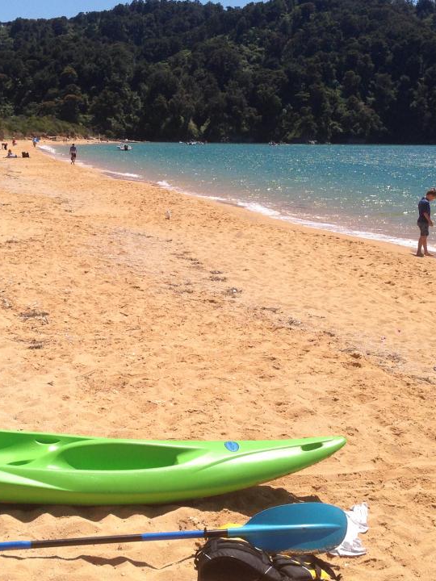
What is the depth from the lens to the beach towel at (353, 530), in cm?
324.4
